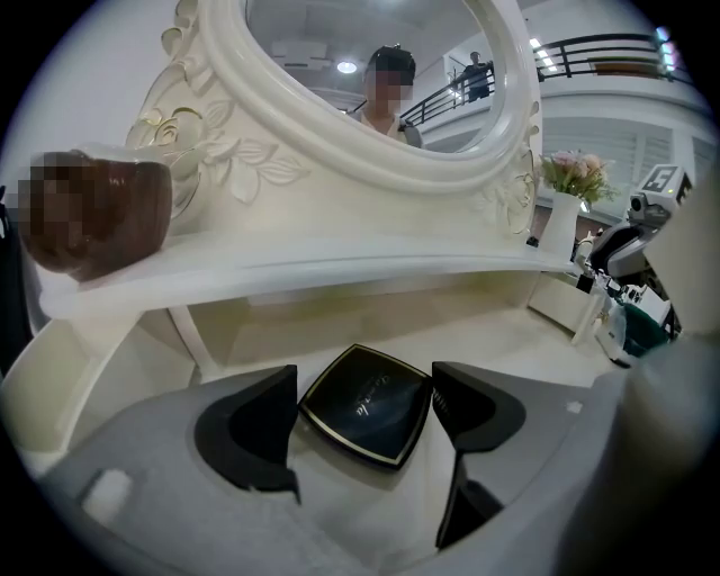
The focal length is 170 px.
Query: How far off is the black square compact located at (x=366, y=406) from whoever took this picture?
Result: 9.8 centimeters.
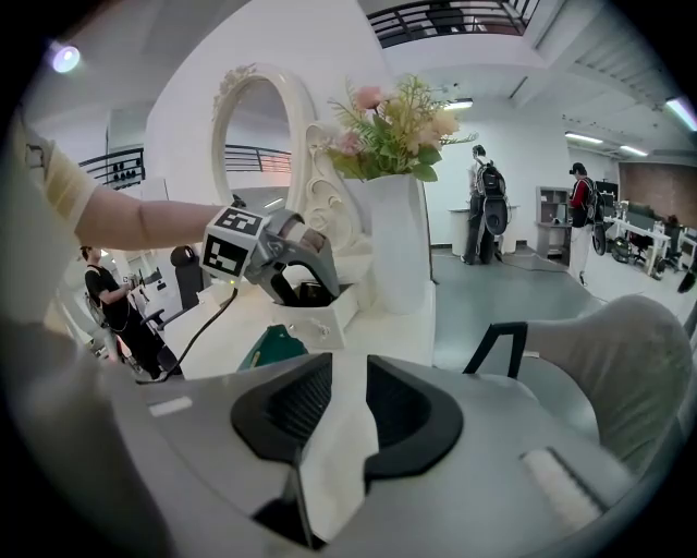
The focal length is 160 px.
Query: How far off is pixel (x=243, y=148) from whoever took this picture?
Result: 277.3 centimeters.
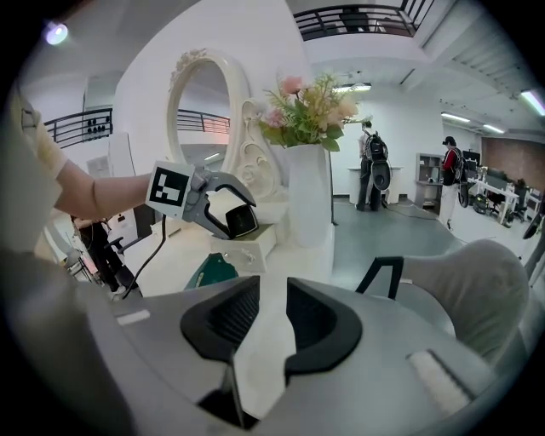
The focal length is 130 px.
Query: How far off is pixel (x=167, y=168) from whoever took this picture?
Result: 15.1 centimeters.
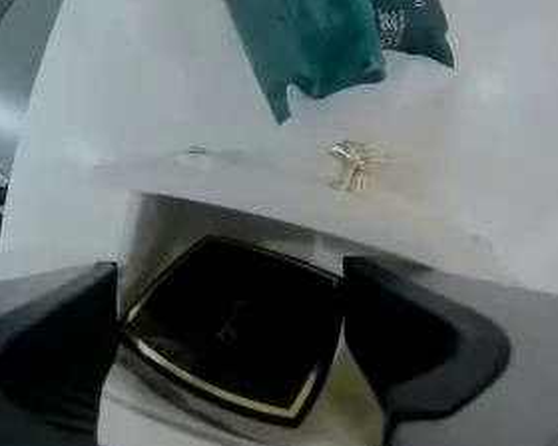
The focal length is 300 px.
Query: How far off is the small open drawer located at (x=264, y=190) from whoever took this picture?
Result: 9.4 centimeters.
